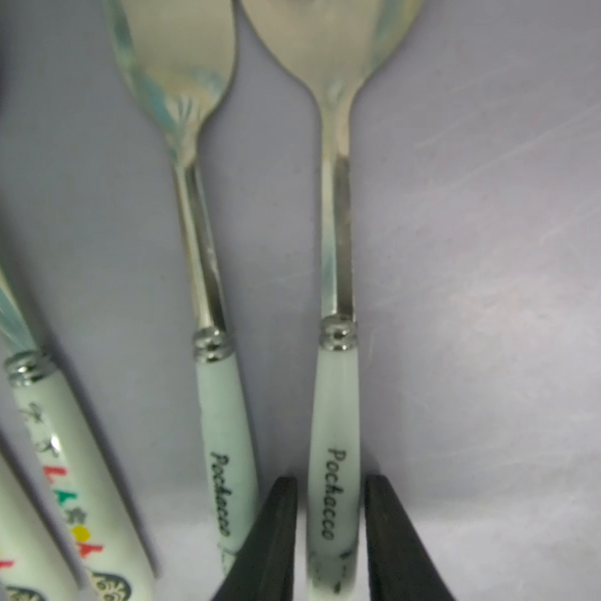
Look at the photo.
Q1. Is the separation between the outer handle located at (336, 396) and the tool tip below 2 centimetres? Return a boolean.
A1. false

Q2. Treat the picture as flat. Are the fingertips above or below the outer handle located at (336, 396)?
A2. below

